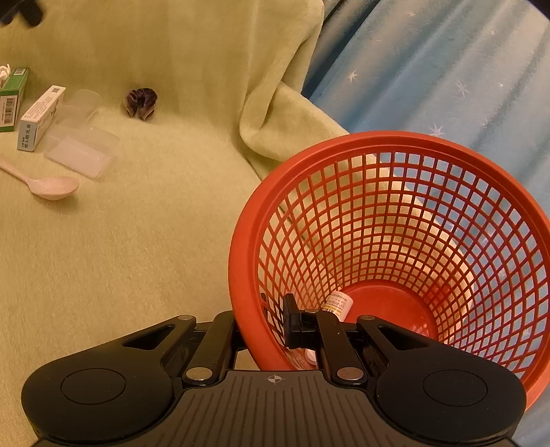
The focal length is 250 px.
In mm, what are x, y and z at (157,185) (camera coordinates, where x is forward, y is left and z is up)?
(293, 138, 63)

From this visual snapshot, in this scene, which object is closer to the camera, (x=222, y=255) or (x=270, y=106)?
(x=222, y=255)

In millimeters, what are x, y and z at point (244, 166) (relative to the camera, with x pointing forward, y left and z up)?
(474, 48, 132)

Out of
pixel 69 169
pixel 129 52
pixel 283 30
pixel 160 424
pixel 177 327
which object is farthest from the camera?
pixel 283 30

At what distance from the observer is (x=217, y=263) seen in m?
0.271

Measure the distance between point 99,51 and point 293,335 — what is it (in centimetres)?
49.3

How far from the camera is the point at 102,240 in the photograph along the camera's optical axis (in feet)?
0.647

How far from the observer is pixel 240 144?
0.515m

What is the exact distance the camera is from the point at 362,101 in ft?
1.597

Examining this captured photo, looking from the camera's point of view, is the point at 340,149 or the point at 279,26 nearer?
the point at 340,149

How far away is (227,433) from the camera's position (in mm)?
38

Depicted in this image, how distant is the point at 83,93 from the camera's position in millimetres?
298

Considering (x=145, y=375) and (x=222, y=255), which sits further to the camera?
(x=222, y=255)

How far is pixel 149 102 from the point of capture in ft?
1.133

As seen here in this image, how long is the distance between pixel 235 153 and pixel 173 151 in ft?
0.502

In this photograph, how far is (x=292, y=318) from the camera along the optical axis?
3.76 inches

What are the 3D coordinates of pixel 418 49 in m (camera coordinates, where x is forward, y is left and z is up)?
(0.364, -0.313, 0.394)

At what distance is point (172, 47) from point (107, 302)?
1.391ft

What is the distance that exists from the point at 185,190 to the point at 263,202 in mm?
221

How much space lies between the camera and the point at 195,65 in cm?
38.6

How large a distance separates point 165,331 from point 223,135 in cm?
49.8

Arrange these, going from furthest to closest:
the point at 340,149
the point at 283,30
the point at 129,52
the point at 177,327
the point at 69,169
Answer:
the point at 283,30, the point at 129,52, the point at 69,169, the point at 340,149, the point at 177,327

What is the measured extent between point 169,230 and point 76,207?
10.5 cm
